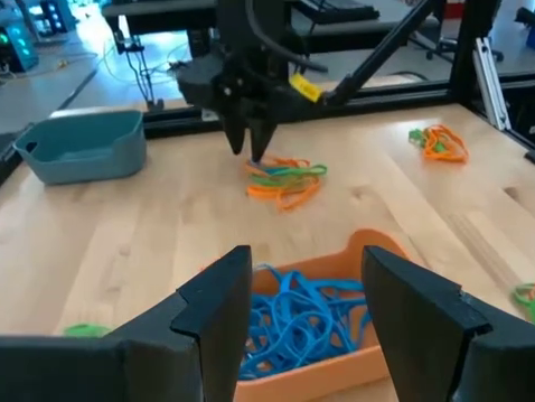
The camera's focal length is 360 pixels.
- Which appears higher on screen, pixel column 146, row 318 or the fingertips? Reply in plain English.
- The fingertips are higher in the frame.
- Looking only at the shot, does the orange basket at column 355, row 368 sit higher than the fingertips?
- No.
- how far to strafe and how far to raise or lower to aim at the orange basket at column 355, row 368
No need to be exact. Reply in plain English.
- Before approaching the orange basket at column 355, row 368, the arm must first move 4 cm to the right and 11 cm down.
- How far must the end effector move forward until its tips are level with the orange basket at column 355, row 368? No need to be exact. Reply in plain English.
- Moving straight along its axis, the tool tip reaches the level of the orange basket at column 355, row 368 after 7 cm.
